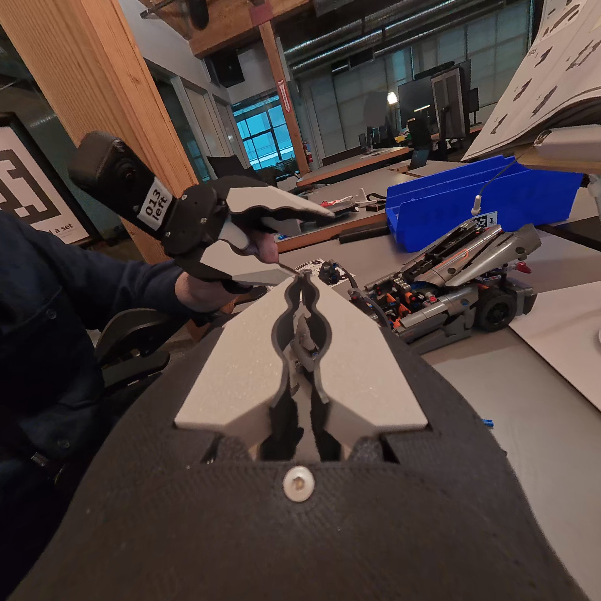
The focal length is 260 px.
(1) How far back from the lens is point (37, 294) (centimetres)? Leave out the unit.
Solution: 31.4
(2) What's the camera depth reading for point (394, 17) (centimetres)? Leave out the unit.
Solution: 477.2
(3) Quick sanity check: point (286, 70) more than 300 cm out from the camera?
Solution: Yes
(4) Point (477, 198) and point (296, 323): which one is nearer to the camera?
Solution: point (477, 198)
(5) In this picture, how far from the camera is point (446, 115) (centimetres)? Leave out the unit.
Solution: 143.8
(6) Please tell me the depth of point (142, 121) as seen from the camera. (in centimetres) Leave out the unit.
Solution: 60.4
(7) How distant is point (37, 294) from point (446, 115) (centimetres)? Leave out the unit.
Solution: 187.2
